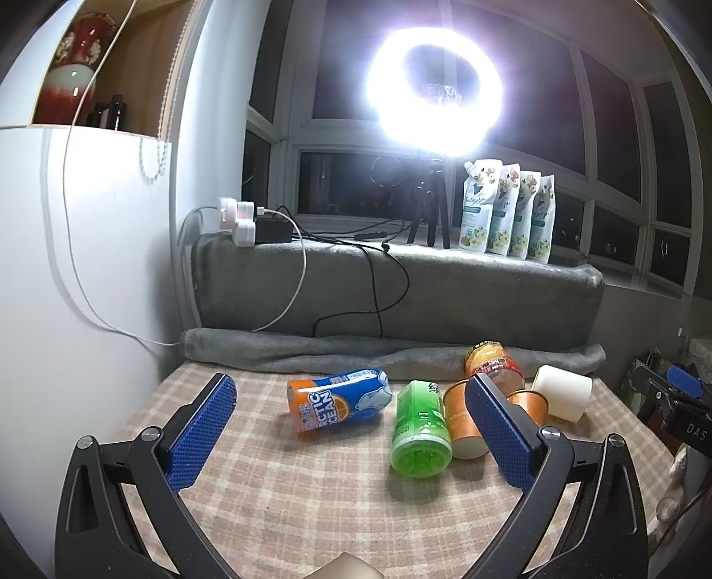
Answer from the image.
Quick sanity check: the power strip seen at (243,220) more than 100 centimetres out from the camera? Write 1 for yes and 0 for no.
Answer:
0
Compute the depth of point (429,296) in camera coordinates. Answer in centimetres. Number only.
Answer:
43.0
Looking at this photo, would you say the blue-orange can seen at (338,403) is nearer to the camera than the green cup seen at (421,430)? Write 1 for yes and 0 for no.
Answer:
0
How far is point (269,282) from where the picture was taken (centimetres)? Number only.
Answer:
43.7
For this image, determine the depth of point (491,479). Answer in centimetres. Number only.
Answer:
23.0
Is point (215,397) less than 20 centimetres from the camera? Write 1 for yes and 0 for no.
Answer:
1
